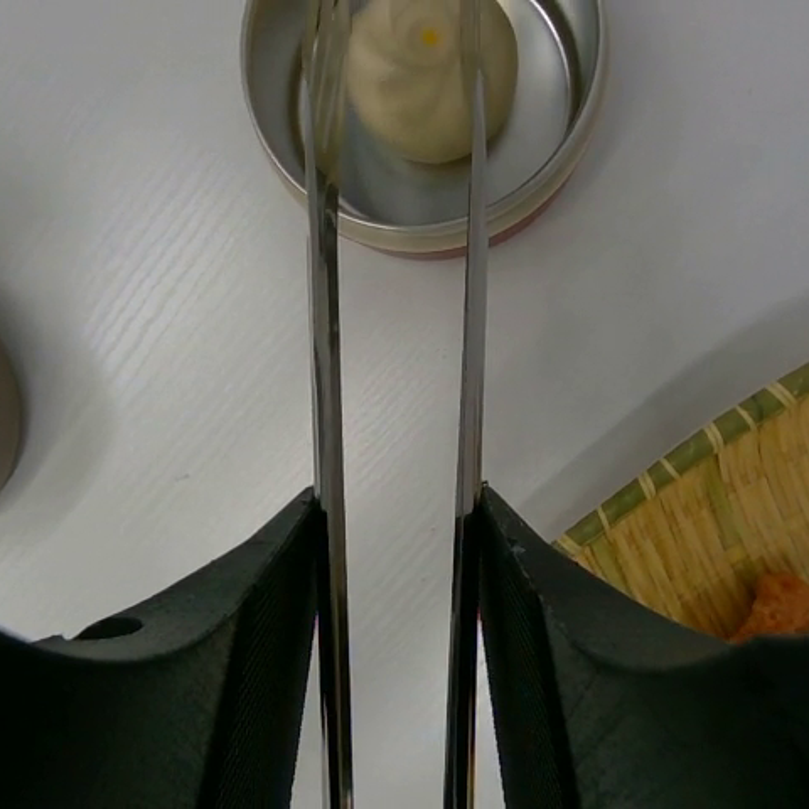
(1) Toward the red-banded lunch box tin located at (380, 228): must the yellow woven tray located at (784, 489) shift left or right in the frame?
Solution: left
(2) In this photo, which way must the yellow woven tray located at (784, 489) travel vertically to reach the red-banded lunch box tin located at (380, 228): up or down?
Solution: up
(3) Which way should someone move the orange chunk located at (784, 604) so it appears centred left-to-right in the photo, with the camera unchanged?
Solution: left
